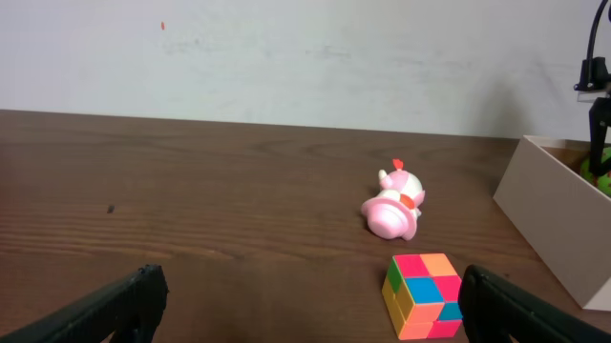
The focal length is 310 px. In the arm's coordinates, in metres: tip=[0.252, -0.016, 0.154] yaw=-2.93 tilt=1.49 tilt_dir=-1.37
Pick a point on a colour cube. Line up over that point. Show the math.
Colour cube: at (421, 287)
Spot straight below the gripper: below the image
Gap right in the image ≈ 0.103 m
Gap up in the image ≈ 0.099 m
Image right, in the arm's axes = (cos(yaw), sin(yaw)) = (cos(-2.93), sin(-2.93)) = (-0.978, -0.210)
Image up, in the arm's axes = (-sin(yaw), cos(yaw)) = (0.210, -0.978)
Move = gap right * image right + gap up * image up = 0.103 * (-0.978, -0.210) + 0.099 * (0.210, -0.978) = (-0.080, -0.118) m
Target = tip + move = (0.252, -0.016) + (-0.080, -0.118) = (0.172, -0.134) m
Distance to move = sqrt((-0.080)^2 + (-0.118)^2) = 0.143 m
Lined up before the move (within 0.02 m)? 0.143 >= 0.02, so no
